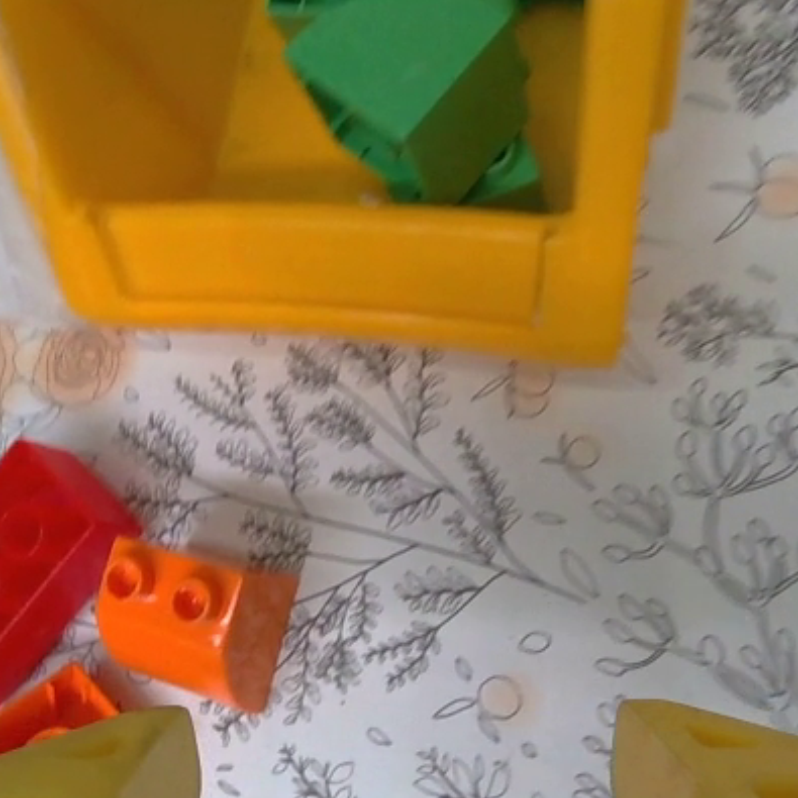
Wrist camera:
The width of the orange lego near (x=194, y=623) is 4.0 cm.
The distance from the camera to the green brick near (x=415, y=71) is 13.3 cm.
